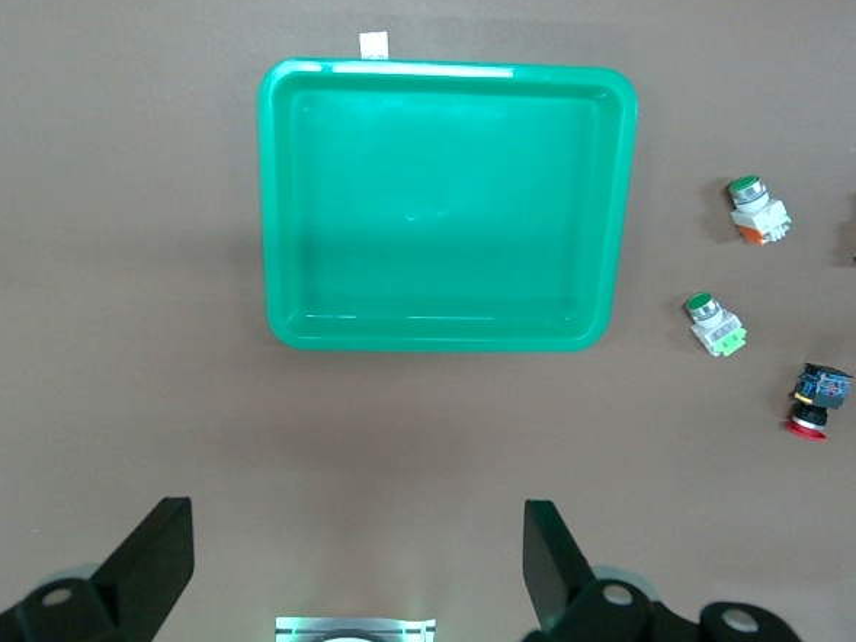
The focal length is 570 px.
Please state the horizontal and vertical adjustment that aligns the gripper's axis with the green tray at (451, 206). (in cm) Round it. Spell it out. right: six centimetres / up: twelve centimetres
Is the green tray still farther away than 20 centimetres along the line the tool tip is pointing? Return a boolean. true
